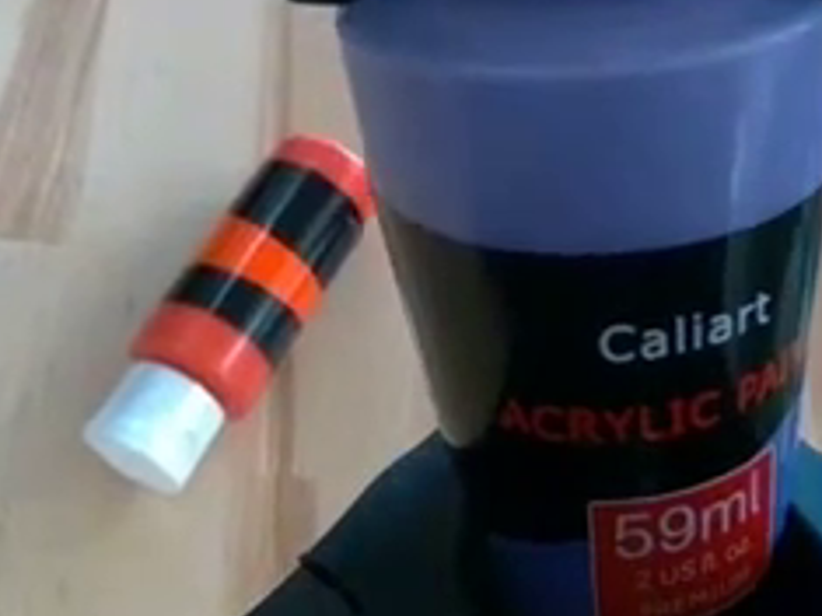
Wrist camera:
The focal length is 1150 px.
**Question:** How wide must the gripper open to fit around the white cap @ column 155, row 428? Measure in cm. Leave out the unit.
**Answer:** 2.6

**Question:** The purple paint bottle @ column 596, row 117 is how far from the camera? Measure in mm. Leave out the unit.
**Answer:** 61

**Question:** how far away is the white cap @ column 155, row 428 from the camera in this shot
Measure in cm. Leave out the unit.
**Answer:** 27.0

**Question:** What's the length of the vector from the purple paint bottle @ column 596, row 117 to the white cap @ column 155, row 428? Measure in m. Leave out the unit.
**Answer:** 0.232

